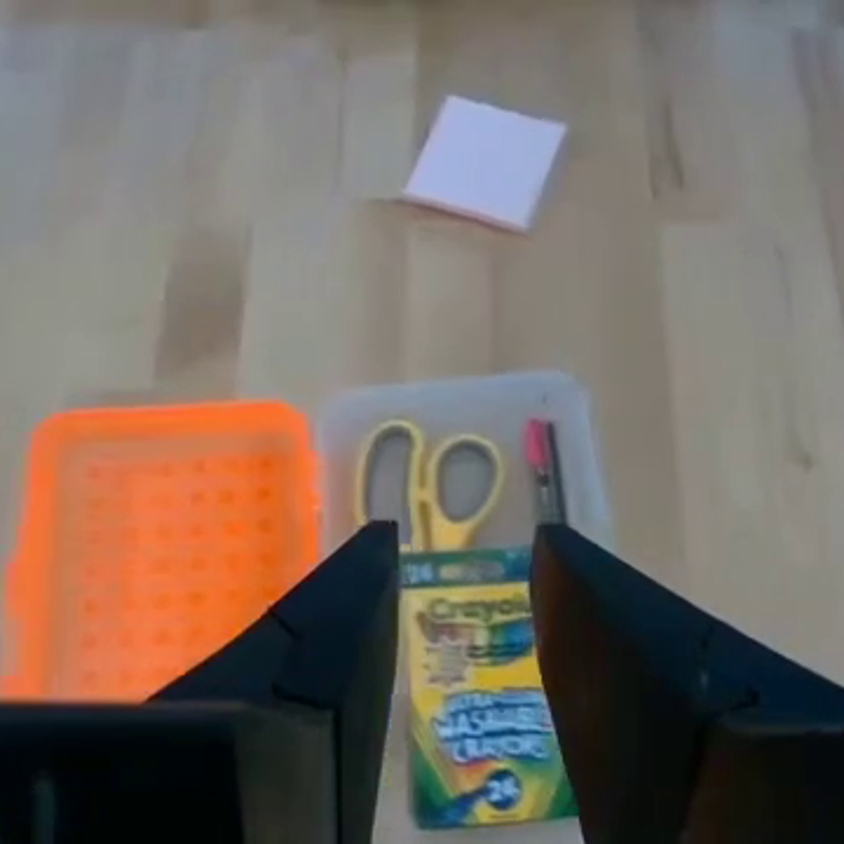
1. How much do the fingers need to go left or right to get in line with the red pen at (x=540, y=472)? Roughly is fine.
right by 6 cm
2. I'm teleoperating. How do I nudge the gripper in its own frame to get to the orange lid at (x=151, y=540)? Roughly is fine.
left by 13 cm; down by 12 cm; forward by 24 cm
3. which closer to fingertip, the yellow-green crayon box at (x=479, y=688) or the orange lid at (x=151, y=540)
the yellow-green crayon box
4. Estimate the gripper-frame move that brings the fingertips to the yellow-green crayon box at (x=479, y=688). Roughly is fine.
right by 2 cm; down by 15 cm; forward by 17 cm
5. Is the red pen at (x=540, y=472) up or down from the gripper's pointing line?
down
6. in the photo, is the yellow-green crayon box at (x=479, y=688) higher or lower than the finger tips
lower
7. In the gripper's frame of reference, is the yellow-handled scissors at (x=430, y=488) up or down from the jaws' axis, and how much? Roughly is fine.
down by 10 cm
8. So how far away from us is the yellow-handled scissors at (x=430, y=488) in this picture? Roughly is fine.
38 cm
